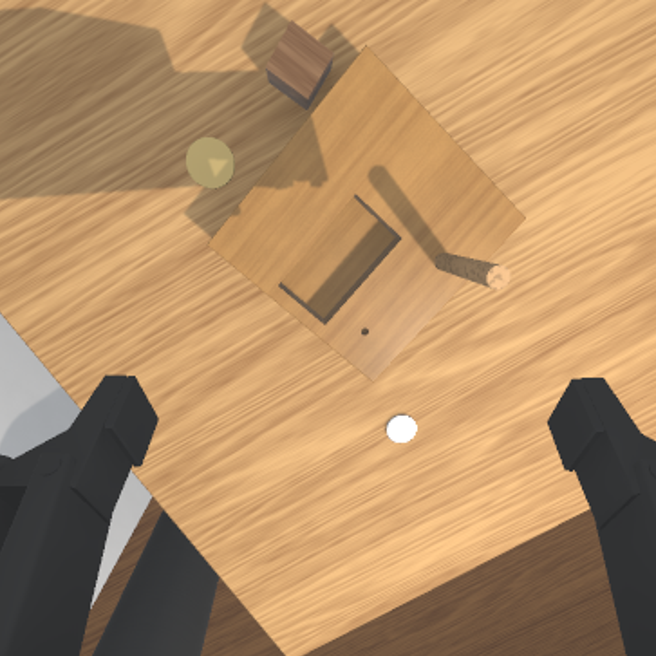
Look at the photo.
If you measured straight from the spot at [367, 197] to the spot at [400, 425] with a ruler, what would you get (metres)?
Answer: 0.141 meters
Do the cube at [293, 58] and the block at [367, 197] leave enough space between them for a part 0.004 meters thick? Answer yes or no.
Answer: Yes
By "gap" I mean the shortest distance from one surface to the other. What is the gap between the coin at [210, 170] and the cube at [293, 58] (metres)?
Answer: 0.037 meters
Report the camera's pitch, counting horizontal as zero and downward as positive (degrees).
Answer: 76 deg
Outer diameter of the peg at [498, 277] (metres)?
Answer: 0.009 meters
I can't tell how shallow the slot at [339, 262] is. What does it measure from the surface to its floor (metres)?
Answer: 0.017 meters
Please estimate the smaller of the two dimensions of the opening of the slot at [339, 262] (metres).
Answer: 0.032 meters
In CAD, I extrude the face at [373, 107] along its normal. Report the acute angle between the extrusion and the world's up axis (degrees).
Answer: 0 deg
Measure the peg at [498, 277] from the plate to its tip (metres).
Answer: 0.067 meters
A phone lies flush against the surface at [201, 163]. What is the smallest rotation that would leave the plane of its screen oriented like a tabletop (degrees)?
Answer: 0 deg
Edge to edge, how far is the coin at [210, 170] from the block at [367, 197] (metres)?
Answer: 0.014 meters
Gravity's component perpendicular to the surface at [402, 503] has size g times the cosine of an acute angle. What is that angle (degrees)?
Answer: 0 deg
